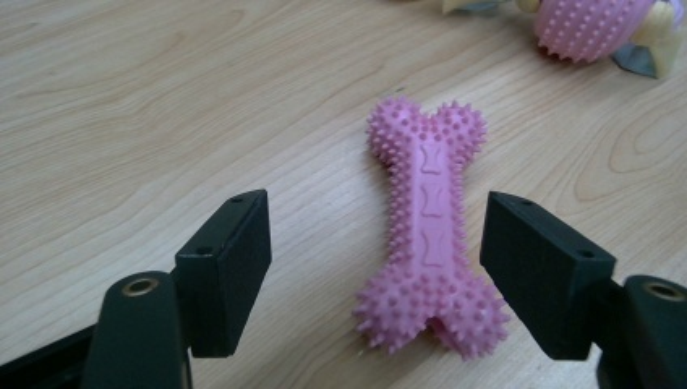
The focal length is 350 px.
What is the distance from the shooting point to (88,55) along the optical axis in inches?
8.46

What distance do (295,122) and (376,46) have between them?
79 mm

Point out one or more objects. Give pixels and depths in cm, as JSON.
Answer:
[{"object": "pink bone toy", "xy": [426, 235], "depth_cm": 13.9}]

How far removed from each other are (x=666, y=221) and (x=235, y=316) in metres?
0.213

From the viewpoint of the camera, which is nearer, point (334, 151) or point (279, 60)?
point (334, 151)

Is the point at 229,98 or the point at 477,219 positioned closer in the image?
the point at 477,219

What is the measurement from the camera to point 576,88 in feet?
0.704

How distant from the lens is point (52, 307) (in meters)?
0.152

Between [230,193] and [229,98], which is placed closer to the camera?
[230,193]

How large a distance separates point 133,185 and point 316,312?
113mm

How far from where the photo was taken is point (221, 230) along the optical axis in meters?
0.078

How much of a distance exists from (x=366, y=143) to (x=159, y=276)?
0.141m

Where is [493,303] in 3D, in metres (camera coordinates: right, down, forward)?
(0.054, 0.040, 0.127)

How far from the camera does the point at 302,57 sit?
220mm

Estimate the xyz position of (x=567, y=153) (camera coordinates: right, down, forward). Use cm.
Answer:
(12.4, -2.3, 19.4)

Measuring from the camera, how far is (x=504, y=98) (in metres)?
0.210

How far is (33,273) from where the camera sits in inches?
6.21

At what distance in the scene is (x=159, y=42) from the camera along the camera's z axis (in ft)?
0.728
